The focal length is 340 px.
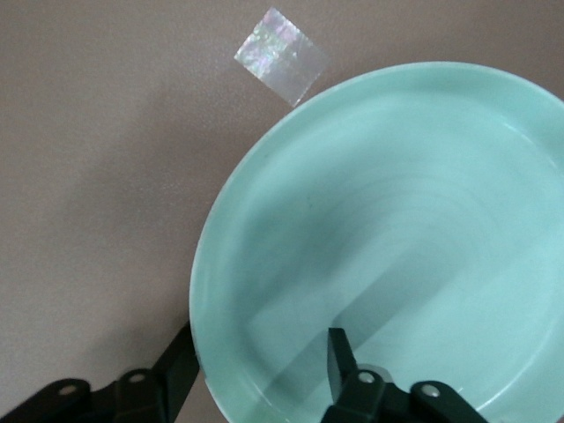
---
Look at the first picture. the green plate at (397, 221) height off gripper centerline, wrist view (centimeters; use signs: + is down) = -6.0
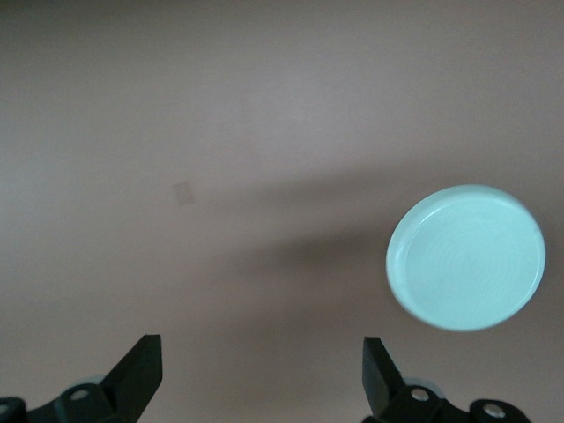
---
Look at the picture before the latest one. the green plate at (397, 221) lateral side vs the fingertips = right
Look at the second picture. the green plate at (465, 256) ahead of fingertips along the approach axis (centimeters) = 25.2
